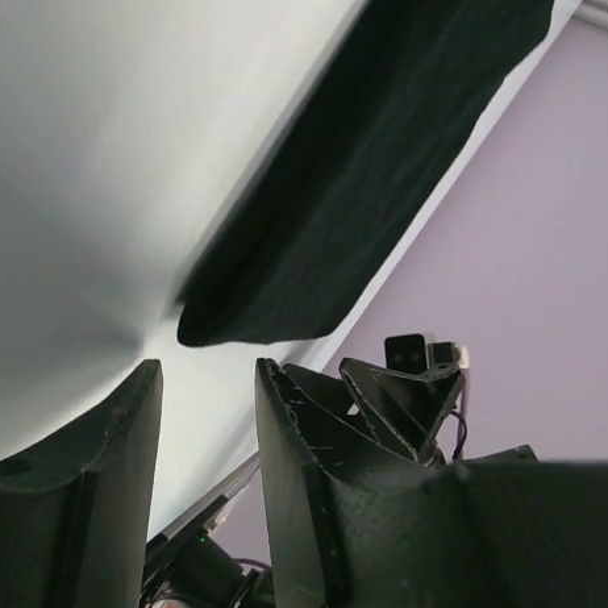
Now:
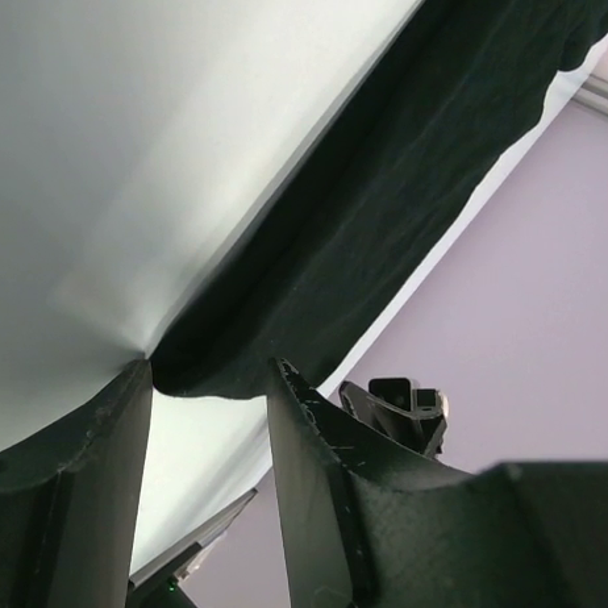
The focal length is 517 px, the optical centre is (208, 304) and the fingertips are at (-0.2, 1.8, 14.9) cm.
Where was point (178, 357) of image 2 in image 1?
[198, 310]
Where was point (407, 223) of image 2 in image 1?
[415, 154]
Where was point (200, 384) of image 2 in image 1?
[222, 332]
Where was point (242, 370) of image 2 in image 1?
[261, 314]
